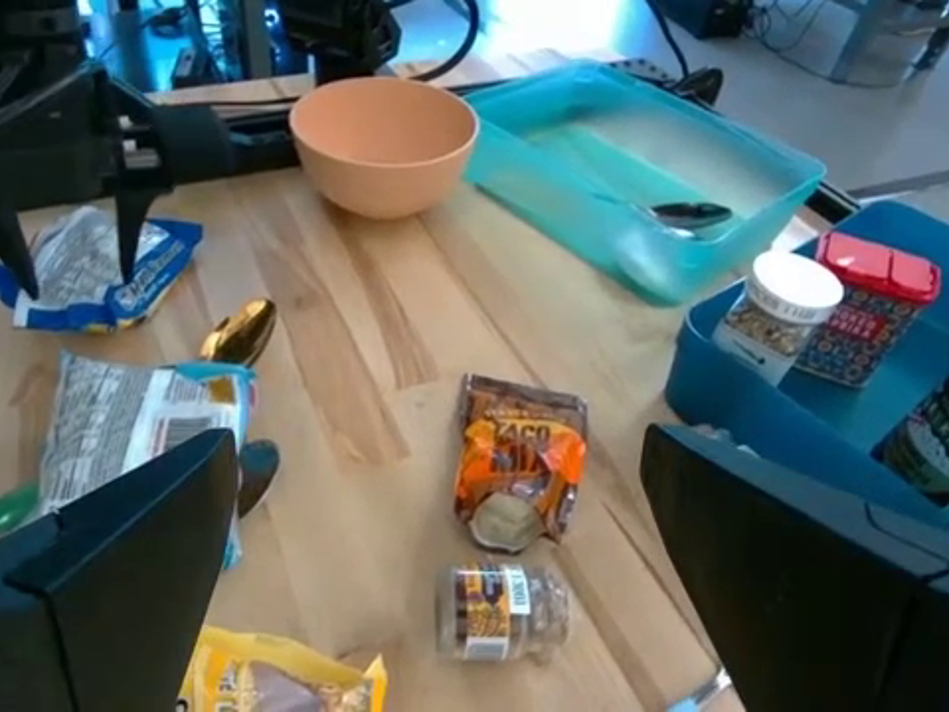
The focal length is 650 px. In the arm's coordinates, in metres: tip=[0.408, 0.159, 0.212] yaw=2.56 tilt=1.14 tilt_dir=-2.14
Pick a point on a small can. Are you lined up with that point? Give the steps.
Small can: pixel (892, 279)
Where the gripper would land if it went straight down: below the picture
Error right in the picture ~ 0.278 m
Error up in the picture ~ 0.233 m
Picture right, in the arm's axes = (cos(yaw), sin(yaw)) = (cos(2.56), sin(2.56)) = (-0.836, 0.549)
Picture up, in the arm's axes = (-sin(yaw), cos(yaw)) = (-0.549, -0.836)
Move = error right * picture right + error up * picture up = 0.278 * (-0.836, 0.549) + 0.233 * (-0.549, -0.836) = (-0.360, -0.042) m
Goal = tip + move = (0.408, 0.159) + (-0.360, -0.042) = (0.048, 0.117) m
Length of the move = sqrt((-0.360)**2 + (-0.042)**2) = 0.362 m
Lined up (within 0.02 m)? 0.362 >= 0.02, so no
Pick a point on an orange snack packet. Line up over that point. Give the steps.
Orange snack packet: pixel (522, 455)
Where the gripper would land if it went straight down: below the picture
Error right in the picture ~ 0.054 m
Error up in the picture ~ 0.144 m
Picture right, in the arm's axes = (cos(yaw), sin(yaw)) = (cos(2.56), sin(2.56)) = (-0.836, 0.549)
Picture up, in the arm's axes = (-sin(yaw), cos(yaw)) = (-0.549, -0.836)
Move = error right * picture right + error up * picture up = 0.054 * (-0.836, 0.549) + 0.144 * (-0.549, -0.836) = (-0.124, -0.091) m
Goal = tip + move = (0.408, 0.159) + (-0.124, -0.091) = (0.284, 0.068) m
Length of the move = sqrt((-0.124)**2 + (-0.091)**2) = 0.154 m
Lined up before moving (within 0.02 m)? 0.154 >= 0.02, so no
